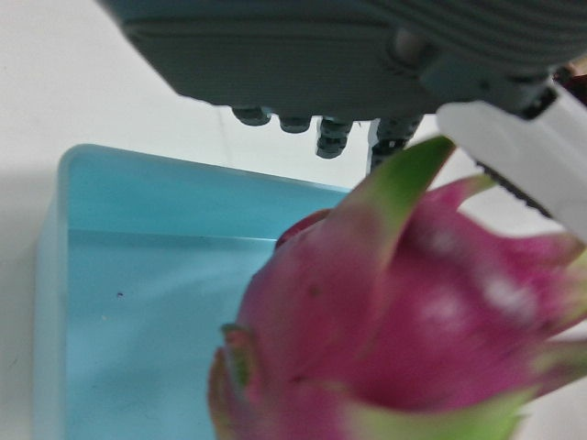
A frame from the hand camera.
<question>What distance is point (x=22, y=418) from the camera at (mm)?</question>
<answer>232</answer>
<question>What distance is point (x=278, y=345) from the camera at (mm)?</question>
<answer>110</answer>
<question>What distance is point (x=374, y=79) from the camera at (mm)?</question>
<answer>87</answer>
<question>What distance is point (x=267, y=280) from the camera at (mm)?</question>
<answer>124</answer>
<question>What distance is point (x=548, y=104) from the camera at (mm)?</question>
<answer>74</answer>
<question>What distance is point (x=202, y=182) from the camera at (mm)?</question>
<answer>244</answer>
